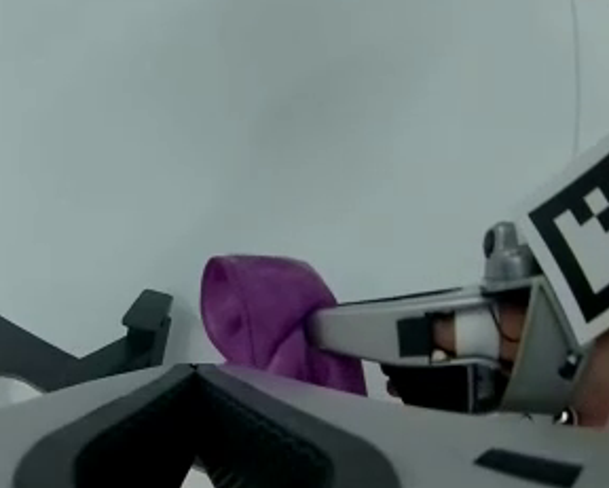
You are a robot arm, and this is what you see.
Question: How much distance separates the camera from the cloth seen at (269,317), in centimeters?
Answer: Around 19.0 cm.

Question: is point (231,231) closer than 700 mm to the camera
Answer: Yes

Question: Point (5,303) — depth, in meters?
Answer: 0.433 m from the camera.

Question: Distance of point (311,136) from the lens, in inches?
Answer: Point (311,136) sits about 15.9 in away.

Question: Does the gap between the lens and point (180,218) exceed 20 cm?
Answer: Yes

